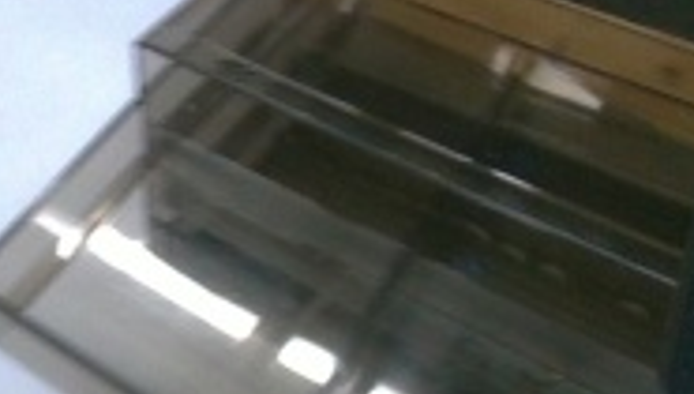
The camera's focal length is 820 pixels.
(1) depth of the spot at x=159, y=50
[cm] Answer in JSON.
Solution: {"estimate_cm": 20.2}
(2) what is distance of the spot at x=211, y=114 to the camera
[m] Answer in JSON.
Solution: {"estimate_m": 0.214}
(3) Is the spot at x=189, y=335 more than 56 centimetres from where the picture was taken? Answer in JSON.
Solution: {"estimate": false}
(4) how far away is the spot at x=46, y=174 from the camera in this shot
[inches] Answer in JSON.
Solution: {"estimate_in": 11.8}
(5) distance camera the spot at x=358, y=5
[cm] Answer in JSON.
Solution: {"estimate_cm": 32.1}
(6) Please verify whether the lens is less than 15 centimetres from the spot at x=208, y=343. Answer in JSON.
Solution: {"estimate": false}
